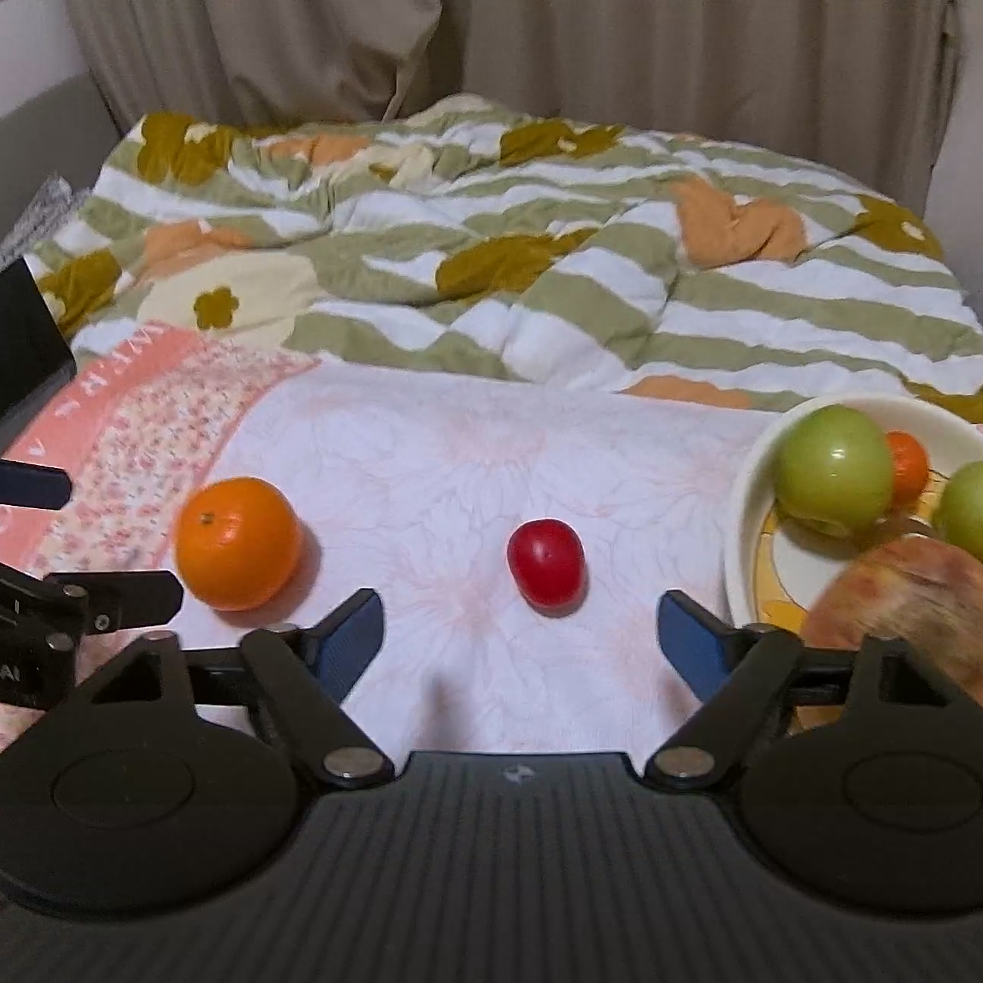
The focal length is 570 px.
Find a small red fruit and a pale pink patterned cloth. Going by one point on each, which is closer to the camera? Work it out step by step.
Small red fruit: at (544, 547), depth ~ 21.5 cm
Pale pink patterned cloth: at (410, 475), depth ~ 26.7 cm
Comparison: 21.5 < 26.7
Answer: small red fruit
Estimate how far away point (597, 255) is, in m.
0.623
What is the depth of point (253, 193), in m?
0.812
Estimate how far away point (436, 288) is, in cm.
66.1
